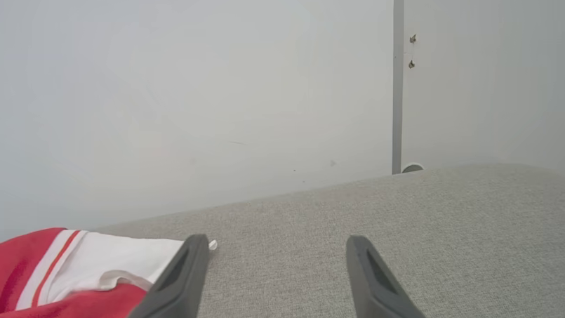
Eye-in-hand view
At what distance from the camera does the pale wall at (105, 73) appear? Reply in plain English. Looks like 50.5 cm.
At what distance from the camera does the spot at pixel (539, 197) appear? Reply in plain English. Looks like 32.5 cm.
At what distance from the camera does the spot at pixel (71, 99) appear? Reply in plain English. Looks like 51.0 cm.
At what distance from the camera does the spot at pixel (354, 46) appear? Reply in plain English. Looks like 53.0 cm.
